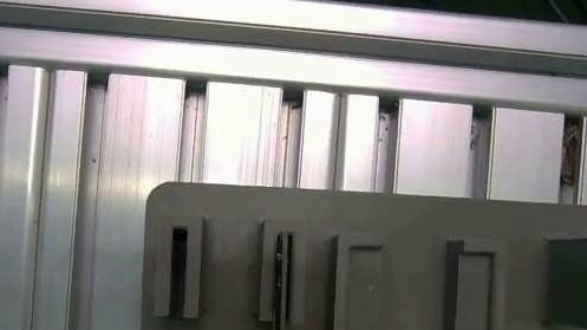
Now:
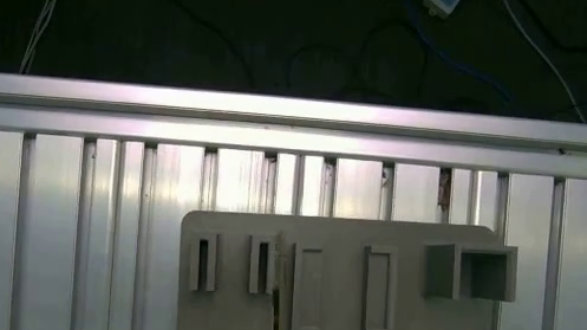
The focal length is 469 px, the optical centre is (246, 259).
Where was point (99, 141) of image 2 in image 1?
[13, 69]
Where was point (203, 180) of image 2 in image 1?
[183, 134]
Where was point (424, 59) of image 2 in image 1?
hidden
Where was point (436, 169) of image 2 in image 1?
[558, 118]
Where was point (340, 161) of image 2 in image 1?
[405, 104]
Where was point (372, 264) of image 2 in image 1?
[464, 271]
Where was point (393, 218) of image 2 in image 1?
[491, 196]
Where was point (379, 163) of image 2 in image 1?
[468, 108]
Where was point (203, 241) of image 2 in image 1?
[180, 233]
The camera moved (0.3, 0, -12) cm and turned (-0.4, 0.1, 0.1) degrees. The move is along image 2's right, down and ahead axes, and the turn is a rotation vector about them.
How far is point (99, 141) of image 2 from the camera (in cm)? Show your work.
Same point in image 1: (13, 69)
Lens distortion: small
Without the rotation = (13, 69) rotated by (0.4, -0.1, -0.1) degrees = (11, 65)
Parallax in x = 11 − 99 = -88 px
Pixels from centre = 11 − 246 = -235 px
Depth = (focal length × move right − pixels from centre × move ahead) ÷ parallax = (469 × 0.3 − (-235) × (-12)) ÷ (-88) = (140.7 − 2820) ÷ (-88) = -2679.3 ÷ (-88) = 30.4 cm
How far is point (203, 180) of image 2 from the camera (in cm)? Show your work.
Same point in image 1: (183, 134)
Lens distortion: small
Without the rotation = (183, 134) rotated by (0.4, -0.1, -0.1) degrees = (182, 131)
Parallax in y = 131 − 180 = -49 px
Pixels from centre = 131 − 259 = -128 px
Depth = (focal length × move down − pixels from centre × move ahead) ÷ parallax = (469 × 0 − (-128) × (-12)) ÷ (-49) = (0 − 1536) ÷ (-49) = -1536 ÷ (-49) = 31.3 cm
